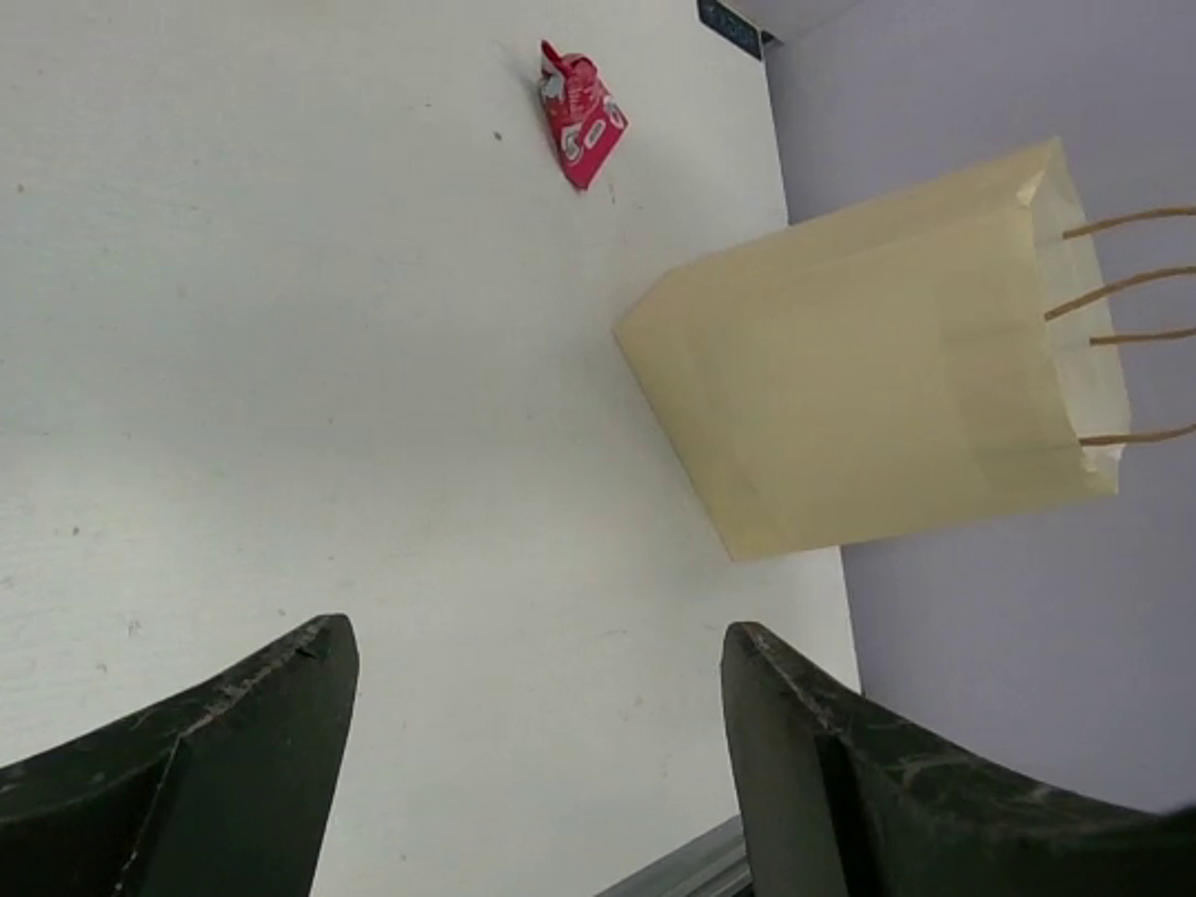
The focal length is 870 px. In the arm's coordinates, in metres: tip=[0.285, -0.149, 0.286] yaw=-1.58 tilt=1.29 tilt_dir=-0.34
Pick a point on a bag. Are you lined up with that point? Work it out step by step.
Bag: at (897, 365)
Where the gripper would land if lowered straight down: (24, 703)
Gap right in the image ≈ 0.357 m
Gap up in the image ≈ 0.201 m
Image right, in the arm's axes = (cos(yaw), sin(yaw)) = (cos(-1.58), sin(-1.58)) = (-0.009, -1.000)
Image up, in the arm's axes = (-sin(yaw), cos(yaw)) = (1.000, -0.009)
Move = gap right × image right + gap up × image up = 0.357 × (-0.009, -1.000) + 0.201 × (1.000, -0.009) = (0.198, -0.359) m
Target = tip + move = (0.285, -0.149) + (0.198, -0.359) = (0.483, -0.508) m
Length of the move = √(0.198² + (-0.359)²) = 0.410 m
Lined up (within 0.02 m)? 0.410 ≥ 0.02, so no
